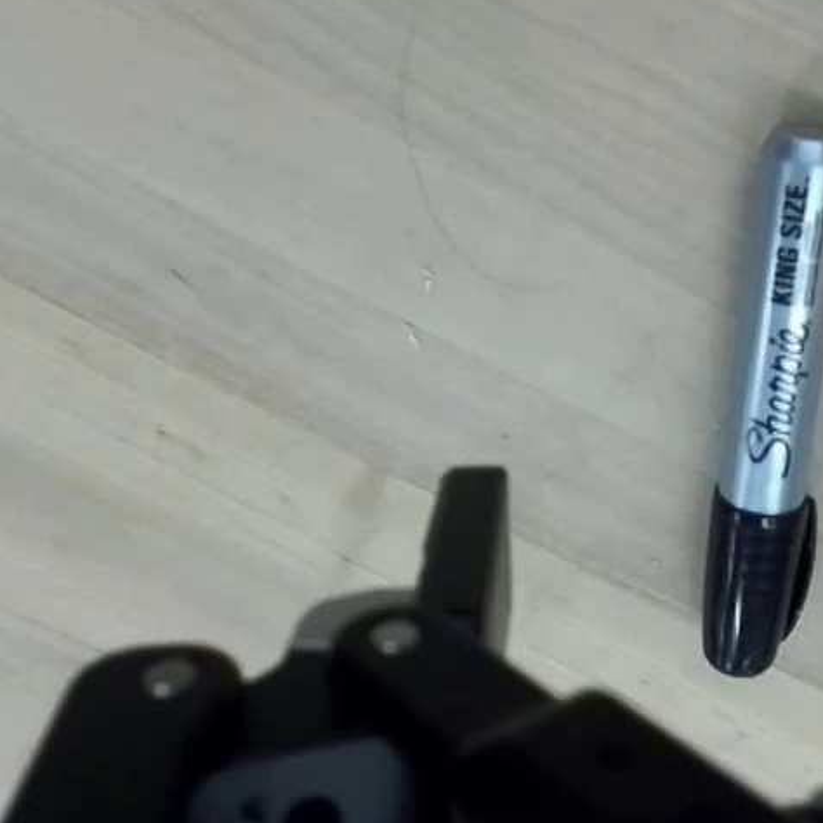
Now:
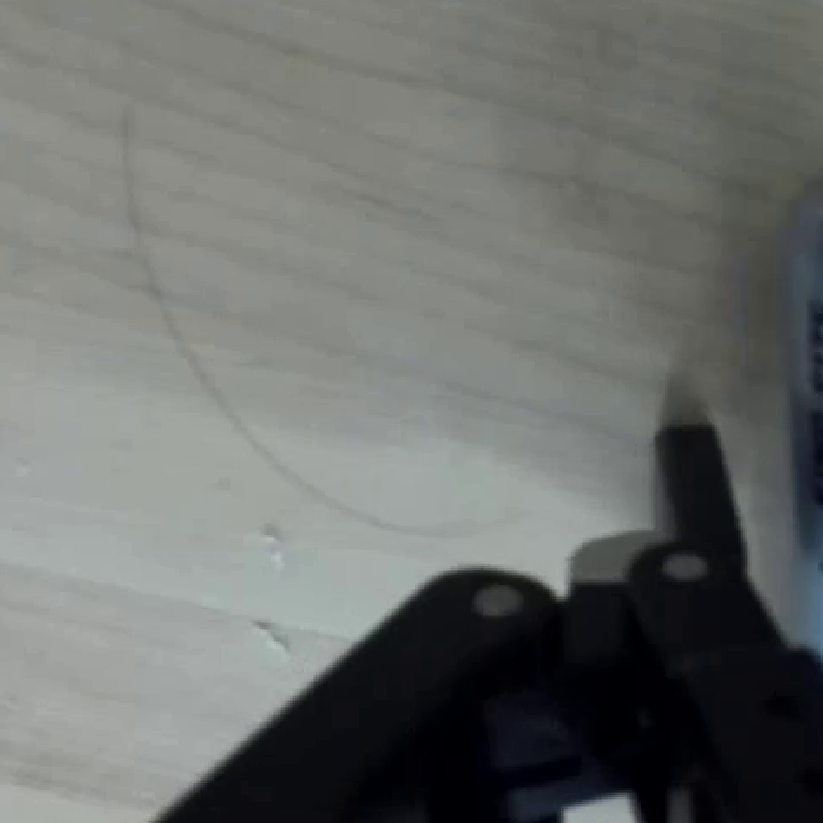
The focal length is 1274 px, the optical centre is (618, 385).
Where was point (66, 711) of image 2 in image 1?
[286, 356]
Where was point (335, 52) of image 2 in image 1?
[525, 9]
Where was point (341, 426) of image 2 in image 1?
[480, 212]
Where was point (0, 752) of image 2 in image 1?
[241, 375]
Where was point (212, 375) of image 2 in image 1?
[419, 169]
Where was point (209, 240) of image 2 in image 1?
[437, 94]
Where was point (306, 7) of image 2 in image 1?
out of view
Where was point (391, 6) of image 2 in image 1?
out of view
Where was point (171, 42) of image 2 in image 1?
out of view
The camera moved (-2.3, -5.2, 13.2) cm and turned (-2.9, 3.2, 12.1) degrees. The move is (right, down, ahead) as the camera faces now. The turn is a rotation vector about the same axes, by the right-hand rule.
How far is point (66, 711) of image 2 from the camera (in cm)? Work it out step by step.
Same point in image 1: (286, 356)
Lens distortion: small
Without the rotation = (286, 356) rotated by (2.9, -3.2, -12.1) degrees = (203, 370)
Disparity in y = 370 - 711 = -341 px
Pixels from centre = 370 - 385 = -15 px
Depth = (focal length * move down - pixels from centre * move ahead) / disparity = (1274 * (-5.2) - (-15) * 13.2) / (-341) = (-6624.8 - (-198)) / (-341) = -6426.8 / (-341) = 18.8 cm
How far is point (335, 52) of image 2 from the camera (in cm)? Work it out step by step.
Same point in image 1: (525, 9)
Lens distortion: small
Without the rotation = (525, 9) rotated by (2.9, -3.2, -12.1) degrees = (366, -29)
Disparity in y = -29 - 52 = -81 px
Pixels from centre = -29 - 385 = -414 px
Depth = (focal length * move down - pixels from centre * move ahead) / disparity = (1274 * (-5.2) - (-414) * 13.2) / (-81) = (-6624.8 - (-5464.8)) / (-81) = -1160 / (-81) = 14.3 cm
